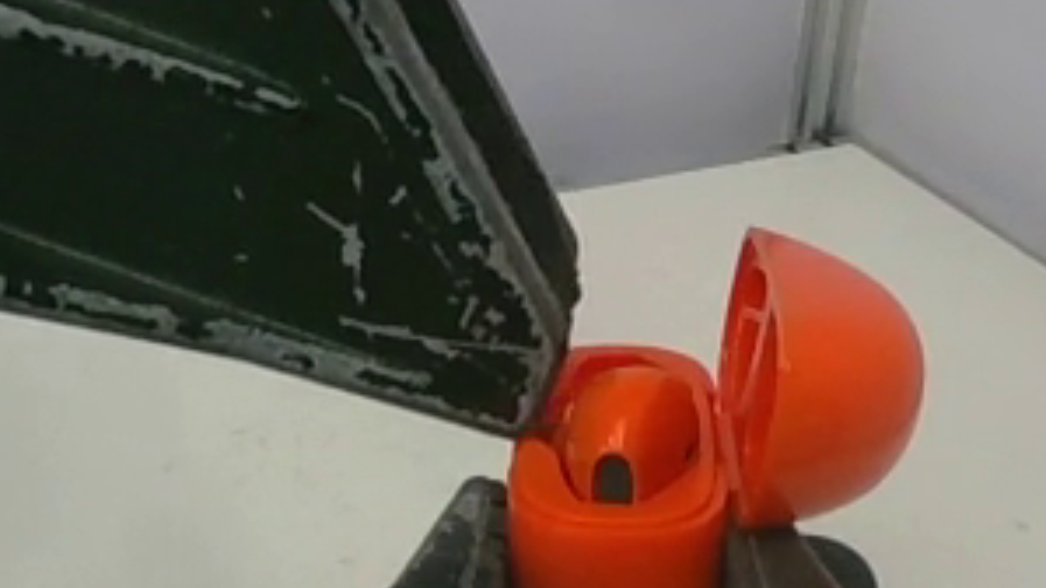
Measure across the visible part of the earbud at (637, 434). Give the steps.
Actual span ≈ 1.3 cm
Edges: (557, 434), (697, 434)
Apparent span = 697 − 557 = 140 px
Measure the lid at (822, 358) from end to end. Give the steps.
Actual span ≈ 2.6 cm
Edges: (808, 517), (832, 256)
Apparent span = √((832 − 808)² + (517 − 256)²) = 262 px
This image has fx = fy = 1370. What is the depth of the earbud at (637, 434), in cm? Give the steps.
Depth = focal length × actual span / apparent span = 1370 × 1.3 / 140 = 12.7 cm
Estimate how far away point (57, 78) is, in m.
0.115
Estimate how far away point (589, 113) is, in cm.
88.2
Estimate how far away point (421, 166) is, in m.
0.121
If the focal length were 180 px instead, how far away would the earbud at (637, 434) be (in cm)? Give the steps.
Depth = focal length × actual span / apparent span = 180 × 1.3 / 140 = 1.7 cm
